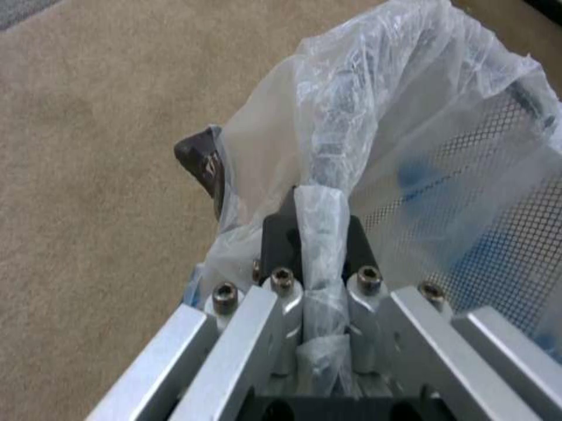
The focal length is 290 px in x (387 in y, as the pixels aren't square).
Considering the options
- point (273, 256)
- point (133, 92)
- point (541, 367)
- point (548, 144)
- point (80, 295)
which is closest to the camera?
point (541, 367)

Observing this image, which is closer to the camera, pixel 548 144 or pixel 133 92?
pixel 548 144

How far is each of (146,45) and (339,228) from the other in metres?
0.55

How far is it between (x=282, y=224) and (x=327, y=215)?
0.078ft

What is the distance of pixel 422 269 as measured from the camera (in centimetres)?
25.0

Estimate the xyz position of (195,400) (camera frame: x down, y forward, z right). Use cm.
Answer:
(3.0, 6.0, -1.8)

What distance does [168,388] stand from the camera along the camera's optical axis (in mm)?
69

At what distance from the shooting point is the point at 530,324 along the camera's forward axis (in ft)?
0.66

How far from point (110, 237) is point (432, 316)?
39.7 cm

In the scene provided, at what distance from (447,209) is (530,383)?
0.17m

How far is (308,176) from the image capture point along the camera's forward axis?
0.11 m

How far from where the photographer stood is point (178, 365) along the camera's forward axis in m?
0.07

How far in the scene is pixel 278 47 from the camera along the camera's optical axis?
2.015 feet

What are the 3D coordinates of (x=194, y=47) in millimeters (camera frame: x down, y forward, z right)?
(-239, 552, -166)

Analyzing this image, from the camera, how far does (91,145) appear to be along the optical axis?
41.9cm

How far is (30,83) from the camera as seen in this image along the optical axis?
0.44 metres

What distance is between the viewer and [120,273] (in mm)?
360

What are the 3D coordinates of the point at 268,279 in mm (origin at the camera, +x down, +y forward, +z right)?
(18, 101, -4)

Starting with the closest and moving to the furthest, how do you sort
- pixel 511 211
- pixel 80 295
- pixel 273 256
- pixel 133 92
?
pixel 273 256 < pixel 511 211 < pixel 80 295 < pixel 133 92

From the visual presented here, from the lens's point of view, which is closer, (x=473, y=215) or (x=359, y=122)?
(x=359, y=122)

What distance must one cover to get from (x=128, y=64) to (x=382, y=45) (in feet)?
1.66

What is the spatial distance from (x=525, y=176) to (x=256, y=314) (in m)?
0.20

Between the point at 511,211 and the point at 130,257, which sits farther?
the point at 130,257
